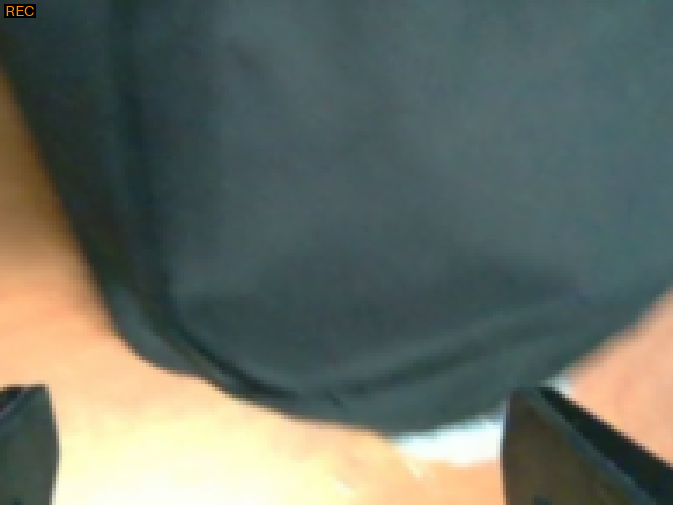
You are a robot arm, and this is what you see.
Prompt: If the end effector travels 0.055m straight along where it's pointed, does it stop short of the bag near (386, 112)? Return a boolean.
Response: true

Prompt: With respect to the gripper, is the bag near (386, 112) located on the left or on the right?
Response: right

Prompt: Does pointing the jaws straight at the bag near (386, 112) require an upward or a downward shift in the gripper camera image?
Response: up

